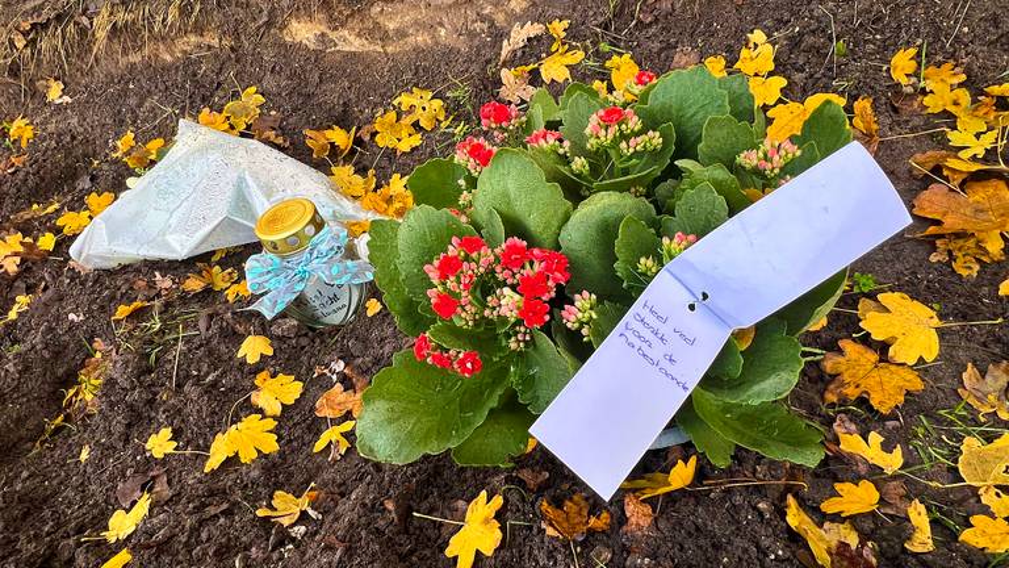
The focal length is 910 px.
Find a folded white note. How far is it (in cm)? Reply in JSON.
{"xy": [714, 310], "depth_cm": 36.3}
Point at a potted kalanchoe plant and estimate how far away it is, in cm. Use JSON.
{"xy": [582, 263], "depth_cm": 42.6}
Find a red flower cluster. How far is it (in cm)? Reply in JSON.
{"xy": [490, 293], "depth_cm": 44.0}
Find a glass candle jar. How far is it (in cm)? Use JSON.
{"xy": [306, 267], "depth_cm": 55.3}
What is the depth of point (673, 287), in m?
0.360
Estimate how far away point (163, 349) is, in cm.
64.9
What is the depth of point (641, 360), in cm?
36.1
